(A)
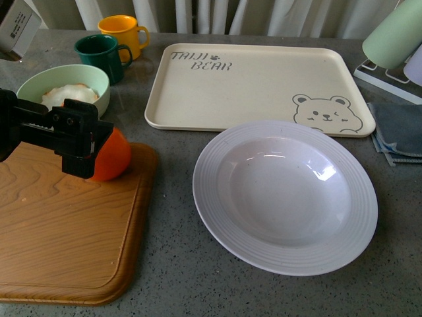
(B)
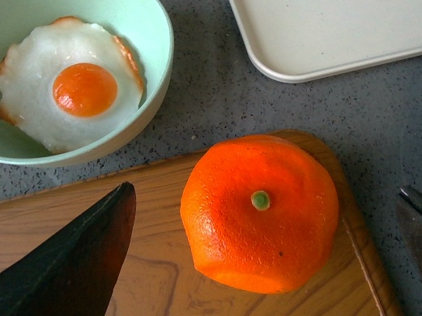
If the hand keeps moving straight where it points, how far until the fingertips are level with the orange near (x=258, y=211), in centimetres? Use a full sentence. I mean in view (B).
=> Ignoring sideways offset, the orange near (x=258, y=211) is ahead of the fingertips along the gripper's axis by 1.8 centimeters.
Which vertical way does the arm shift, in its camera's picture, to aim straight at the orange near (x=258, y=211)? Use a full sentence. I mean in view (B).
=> In the gripper's camera frame, the direction toward the orange near (x=258, y=211) is down.
